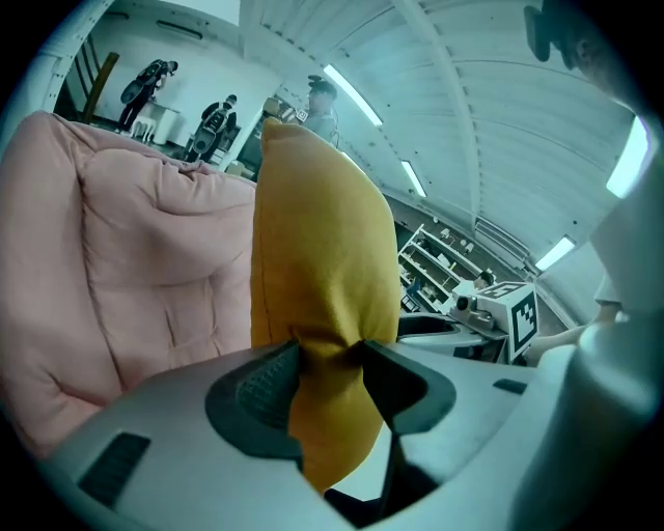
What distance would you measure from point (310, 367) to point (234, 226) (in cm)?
30.9

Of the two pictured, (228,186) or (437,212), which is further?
(437,212)

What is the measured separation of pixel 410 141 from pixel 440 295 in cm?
326.3

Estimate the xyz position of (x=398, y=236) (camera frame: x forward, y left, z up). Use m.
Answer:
(4.232, -2.005, 0.814)

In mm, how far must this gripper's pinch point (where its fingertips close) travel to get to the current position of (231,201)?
311

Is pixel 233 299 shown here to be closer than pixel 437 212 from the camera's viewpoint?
Yes

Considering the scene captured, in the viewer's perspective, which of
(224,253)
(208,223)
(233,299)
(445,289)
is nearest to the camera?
(208,223)

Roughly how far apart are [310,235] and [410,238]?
14.974 feet

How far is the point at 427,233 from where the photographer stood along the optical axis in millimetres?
3490

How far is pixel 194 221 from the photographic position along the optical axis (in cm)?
21.3

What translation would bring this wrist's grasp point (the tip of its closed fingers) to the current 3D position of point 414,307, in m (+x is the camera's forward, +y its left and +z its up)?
(3.033, -1.876, -0.879)

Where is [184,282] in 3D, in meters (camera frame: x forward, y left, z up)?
(0.236, 0.277, -0.033)

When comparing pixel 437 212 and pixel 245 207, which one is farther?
pixel 437 212

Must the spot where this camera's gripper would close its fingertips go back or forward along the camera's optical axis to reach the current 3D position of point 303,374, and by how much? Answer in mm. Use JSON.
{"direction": "back", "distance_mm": 19}

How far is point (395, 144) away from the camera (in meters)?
2.736

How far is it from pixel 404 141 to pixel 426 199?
202.2 cm

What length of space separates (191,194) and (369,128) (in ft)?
13.082

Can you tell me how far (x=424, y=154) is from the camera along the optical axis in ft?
7.781

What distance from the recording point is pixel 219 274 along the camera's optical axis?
0.988 feet

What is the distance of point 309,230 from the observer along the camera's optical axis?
95mm

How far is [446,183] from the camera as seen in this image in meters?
2.647

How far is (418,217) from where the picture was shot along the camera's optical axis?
4.111m

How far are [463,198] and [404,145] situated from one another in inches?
66.50

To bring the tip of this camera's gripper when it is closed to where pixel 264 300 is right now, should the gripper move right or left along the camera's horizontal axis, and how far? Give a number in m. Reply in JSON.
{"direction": "left", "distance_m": 0.051}

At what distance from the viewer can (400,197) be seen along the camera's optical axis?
463.0 centimetres

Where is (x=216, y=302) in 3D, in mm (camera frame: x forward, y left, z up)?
(303, 252, -83)

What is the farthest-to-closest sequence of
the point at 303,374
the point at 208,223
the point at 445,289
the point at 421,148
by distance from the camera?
1. the point at 445,289
2. the point at 421,148
3. the point at 208,223
4. the point at 303,374
